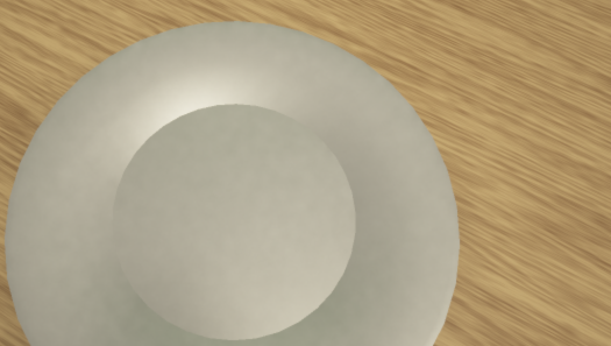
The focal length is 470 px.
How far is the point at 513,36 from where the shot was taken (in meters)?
0.276

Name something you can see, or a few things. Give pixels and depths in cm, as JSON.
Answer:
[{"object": "plate", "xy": [232, 233], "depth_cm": 20.9}]

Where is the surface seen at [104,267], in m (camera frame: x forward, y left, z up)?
(0.193, 0.087, -0.041)

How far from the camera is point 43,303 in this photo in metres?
0.178

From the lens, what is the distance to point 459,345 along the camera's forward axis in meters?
0.211

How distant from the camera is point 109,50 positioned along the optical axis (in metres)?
0.238

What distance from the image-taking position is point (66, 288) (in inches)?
7.21

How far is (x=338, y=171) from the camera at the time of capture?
22.7 centimetres

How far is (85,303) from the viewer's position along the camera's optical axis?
7.20 inches

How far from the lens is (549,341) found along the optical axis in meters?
0.218

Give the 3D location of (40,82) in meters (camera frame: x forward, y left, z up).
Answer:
(0.226, 0.138, 0.047)
